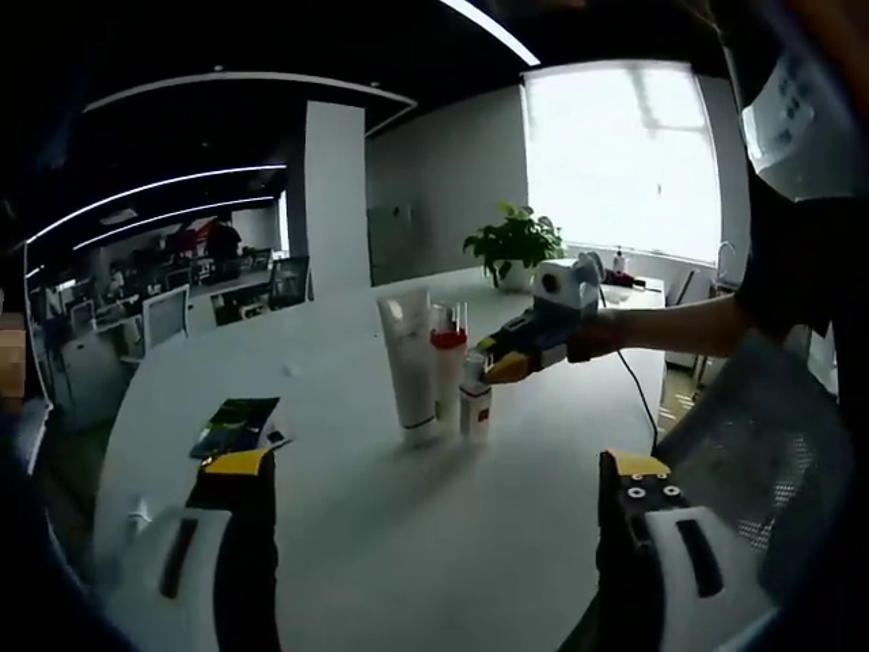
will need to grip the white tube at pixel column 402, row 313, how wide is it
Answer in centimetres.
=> 4.3 cm.
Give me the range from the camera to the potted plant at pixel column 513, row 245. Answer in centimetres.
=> 101.5 cm.
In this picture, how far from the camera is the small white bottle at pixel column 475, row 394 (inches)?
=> 11.1 in.
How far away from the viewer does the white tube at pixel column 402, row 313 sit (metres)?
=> 0.275 m.
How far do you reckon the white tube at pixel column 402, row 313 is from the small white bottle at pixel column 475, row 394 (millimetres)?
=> 110 mm.
